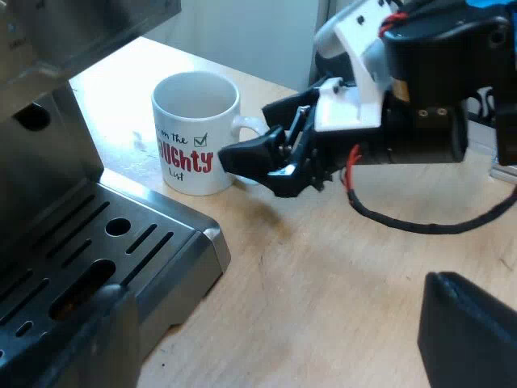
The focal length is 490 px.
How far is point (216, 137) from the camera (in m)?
0.44
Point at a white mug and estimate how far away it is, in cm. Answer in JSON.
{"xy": [194, 133], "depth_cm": 42.9}
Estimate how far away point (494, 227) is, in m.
0.48
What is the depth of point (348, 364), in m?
0.37
